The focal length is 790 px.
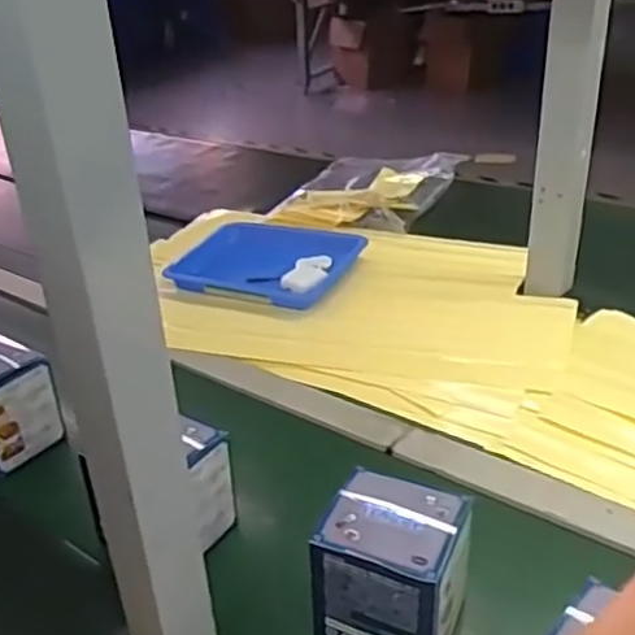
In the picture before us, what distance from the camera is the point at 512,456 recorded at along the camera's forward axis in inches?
28.04

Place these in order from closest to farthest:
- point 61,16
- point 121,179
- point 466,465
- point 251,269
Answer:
point 61,16 → point 121,179 → point 466,465 → point 251,269

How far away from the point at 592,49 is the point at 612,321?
27.2 cm

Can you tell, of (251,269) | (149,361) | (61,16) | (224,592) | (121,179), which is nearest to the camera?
(61,16)

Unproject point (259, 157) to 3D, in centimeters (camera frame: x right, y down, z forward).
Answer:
(-11.7, -31.6, 156.5)

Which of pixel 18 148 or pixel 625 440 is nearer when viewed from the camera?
pixel 18 148

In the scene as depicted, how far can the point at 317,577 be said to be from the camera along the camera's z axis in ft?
1.620

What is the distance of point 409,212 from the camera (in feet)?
3.825

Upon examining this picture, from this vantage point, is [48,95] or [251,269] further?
[251,269]

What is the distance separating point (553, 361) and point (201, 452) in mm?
394

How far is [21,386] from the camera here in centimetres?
68.8

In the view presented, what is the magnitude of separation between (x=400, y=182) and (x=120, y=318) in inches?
36.48

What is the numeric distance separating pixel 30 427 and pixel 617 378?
552 mm

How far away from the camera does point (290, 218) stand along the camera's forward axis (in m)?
1.171

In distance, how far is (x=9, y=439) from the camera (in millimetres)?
693

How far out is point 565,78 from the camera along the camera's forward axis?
788mm

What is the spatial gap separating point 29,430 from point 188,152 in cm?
92.0

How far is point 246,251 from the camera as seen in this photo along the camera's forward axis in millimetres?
1053

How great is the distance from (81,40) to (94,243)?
83mm

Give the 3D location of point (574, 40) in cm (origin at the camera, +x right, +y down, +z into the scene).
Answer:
(23.8, -25.8, 77.0)

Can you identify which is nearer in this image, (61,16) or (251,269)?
(61,16)

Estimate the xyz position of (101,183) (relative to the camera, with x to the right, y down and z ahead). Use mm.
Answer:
(-93, -58, 334)

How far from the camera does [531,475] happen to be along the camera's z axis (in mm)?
685
